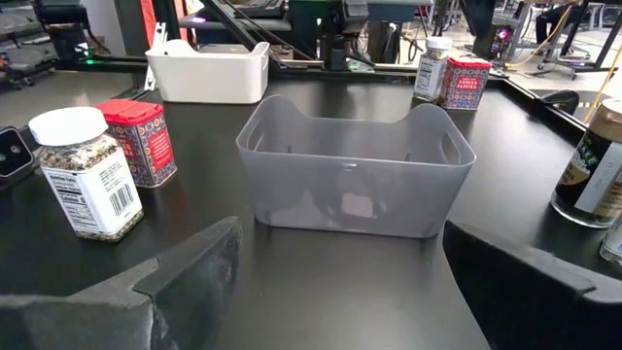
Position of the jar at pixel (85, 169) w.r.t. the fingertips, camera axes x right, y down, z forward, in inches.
(-7.6, -0.9, 5.4)
